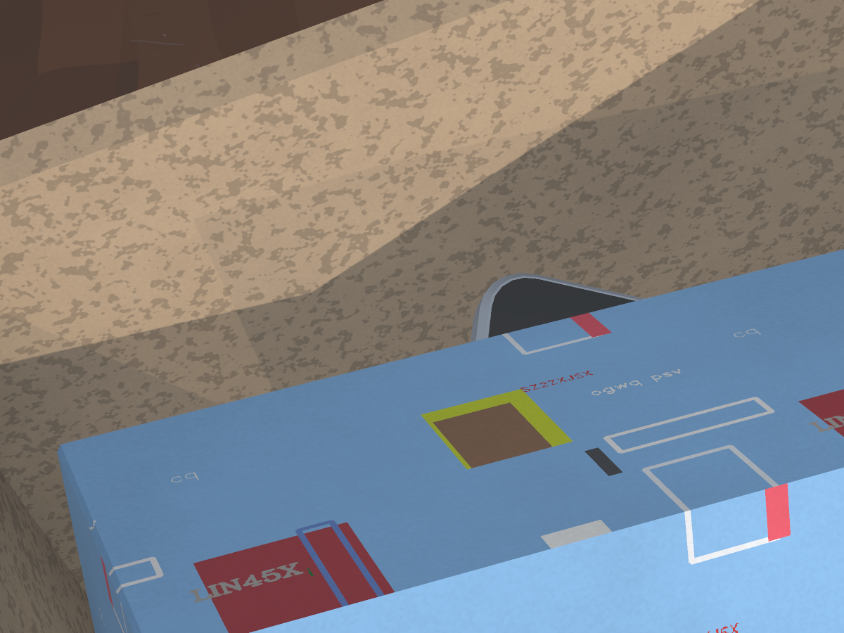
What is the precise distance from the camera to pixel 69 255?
402 mm

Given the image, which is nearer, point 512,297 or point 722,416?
point 722,416

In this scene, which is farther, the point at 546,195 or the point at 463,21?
the point at 546,195

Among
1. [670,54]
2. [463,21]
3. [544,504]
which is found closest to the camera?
[544,504]

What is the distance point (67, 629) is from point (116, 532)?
16.8 cm

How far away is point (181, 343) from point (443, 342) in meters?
0.061

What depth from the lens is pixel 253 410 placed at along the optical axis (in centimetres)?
33.1

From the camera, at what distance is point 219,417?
1.082 ft

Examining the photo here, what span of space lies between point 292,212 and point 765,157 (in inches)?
4.09

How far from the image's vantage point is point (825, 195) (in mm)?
464

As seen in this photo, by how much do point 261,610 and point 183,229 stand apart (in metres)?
0.145

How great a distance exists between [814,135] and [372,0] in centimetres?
20.7

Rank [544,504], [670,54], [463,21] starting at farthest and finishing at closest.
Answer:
[670,54], [463,21], [544,504]

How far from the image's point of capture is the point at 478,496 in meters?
0.295

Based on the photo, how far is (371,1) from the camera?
620 mm

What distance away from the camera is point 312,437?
319mm

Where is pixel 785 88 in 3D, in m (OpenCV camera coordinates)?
(0.074, -0.046, 0.430)

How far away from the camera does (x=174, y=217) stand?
0.403 metres

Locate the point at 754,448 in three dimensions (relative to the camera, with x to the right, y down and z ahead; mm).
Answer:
(47, 19, 299)

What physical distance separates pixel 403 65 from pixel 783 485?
13.3cm

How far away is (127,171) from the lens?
38.9cm

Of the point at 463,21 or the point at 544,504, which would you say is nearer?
the point at 544,504

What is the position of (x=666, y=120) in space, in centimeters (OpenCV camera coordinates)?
(4.9, -3.9, 42.6)
